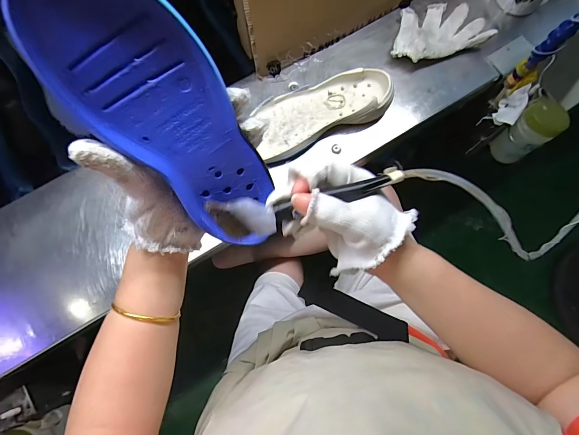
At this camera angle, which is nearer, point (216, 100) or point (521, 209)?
point (216, 100)

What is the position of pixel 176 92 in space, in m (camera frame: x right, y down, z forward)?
(-0.079, -0.088, 0.237)

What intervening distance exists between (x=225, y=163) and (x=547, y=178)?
125.0cm

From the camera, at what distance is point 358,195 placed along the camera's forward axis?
0.276 metres

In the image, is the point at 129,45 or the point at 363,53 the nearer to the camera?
the point at 129,45

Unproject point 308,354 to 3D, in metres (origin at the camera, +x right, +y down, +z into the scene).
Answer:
(0.017, 0.124, 0.296)

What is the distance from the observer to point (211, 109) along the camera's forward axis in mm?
250

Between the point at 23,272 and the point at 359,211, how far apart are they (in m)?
0.553

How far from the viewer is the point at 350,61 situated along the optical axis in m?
0.611

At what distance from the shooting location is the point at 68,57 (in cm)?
19.4

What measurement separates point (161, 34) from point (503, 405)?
12.90 inches

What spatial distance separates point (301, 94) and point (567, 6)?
1.924 ft

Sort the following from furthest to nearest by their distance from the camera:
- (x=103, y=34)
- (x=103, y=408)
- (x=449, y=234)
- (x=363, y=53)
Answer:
(x=449, y=234), (x=363, y=53), (x=103, y=408), (x=103, y=34)

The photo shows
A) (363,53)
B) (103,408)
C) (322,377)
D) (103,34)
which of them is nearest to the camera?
(103,34)

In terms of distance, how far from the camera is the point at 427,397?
0.716ft

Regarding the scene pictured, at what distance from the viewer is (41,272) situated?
0.524 meters

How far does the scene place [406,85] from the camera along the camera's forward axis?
606mm

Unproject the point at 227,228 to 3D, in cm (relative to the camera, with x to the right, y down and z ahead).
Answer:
(-5.1, 0.9, 27.2)

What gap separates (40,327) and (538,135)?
0.921m

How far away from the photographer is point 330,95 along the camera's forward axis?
0.573m

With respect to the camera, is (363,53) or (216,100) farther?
(363,53)

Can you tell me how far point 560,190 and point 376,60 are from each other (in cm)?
88.6

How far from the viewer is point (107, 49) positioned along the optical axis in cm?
20.6
